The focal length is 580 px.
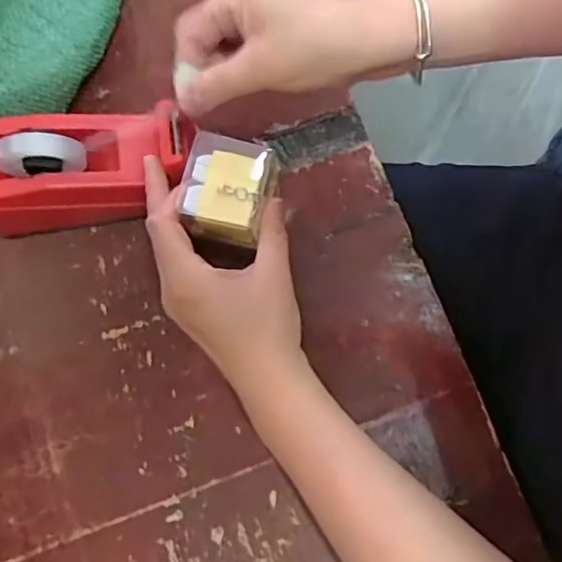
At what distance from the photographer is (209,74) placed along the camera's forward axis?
1.041ft

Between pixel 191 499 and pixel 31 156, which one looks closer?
pixel 31 156

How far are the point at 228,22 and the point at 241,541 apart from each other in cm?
31.3

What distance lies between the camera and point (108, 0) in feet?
1.35

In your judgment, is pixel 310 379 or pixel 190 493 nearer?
pixel 310 379

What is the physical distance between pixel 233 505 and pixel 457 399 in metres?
0.16

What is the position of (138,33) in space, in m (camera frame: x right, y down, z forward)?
(-0.110, -0.191, 0.439)

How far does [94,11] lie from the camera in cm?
40.3

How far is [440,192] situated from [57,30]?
291 mm

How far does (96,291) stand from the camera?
16.02 inches

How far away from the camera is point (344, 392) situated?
0.39 meters

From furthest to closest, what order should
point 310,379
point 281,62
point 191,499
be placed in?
point 191,499, point 310,379, point 281,62

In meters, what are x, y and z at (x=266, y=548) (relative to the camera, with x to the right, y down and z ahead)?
(-0.009, 0.168, 0.375)

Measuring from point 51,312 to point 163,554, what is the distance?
174mm

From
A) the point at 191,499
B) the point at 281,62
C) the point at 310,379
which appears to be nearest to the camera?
the point at 281,62

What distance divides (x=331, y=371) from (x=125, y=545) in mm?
169

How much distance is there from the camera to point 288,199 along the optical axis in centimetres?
41.3

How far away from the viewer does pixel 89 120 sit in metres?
0.37

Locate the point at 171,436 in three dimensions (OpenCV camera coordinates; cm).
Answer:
(-7.2, 10.2, 38.9)

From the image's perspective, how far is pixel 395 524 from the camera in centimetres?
30.3

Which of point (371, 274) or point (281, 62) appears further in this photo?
point (371, 274)

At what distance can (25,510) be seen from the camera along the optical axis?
381mm

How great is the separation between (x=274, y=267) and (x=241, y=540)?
0.17m
